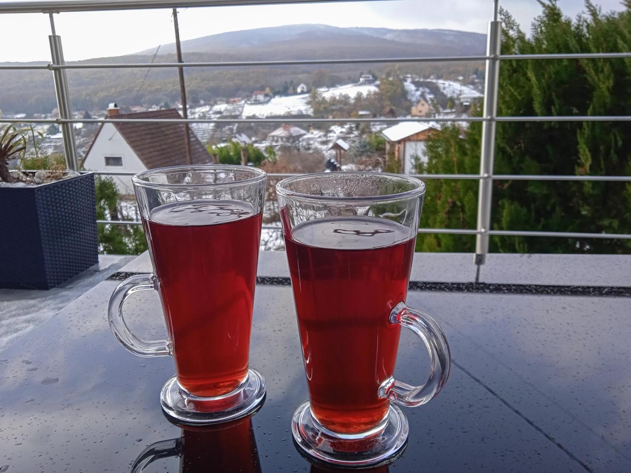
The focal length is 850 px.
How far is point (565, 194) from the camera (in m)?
4.59
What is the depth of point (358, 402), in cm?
187.6
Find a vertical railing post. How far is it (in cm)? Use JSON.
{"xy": [488, 138], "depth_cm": 310.9}
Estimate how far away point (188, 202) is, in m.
1.91
